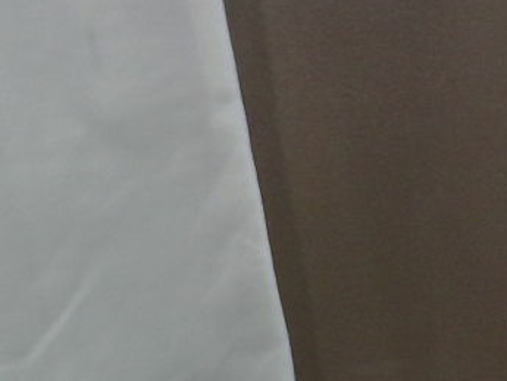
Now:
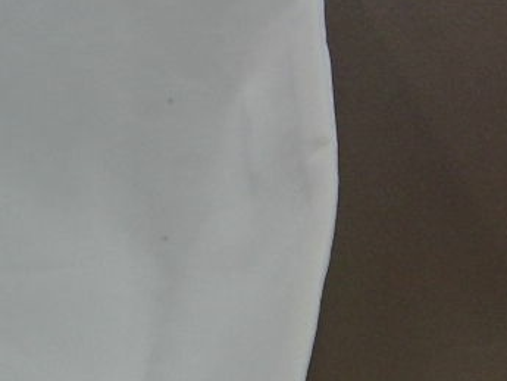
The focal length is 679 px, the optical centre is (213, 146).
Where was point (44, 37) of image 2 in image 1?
out of view
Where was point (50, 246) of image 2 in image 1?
out of view
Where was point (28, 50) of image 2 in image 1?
out of view
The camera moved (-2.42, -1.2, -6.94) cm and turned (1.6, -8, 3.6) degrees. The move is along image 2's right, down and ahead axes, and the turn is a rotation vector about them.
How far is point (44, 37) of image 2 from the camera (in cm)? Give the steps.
Match in image 1: out of view, so can't triangulate
Estimated depth ≈ 24.0 cm
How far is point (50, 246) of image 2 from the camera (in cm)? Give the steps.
Match in image 1: out of view, so can't triangulate
Estimated depth ≈ 23.7 cm
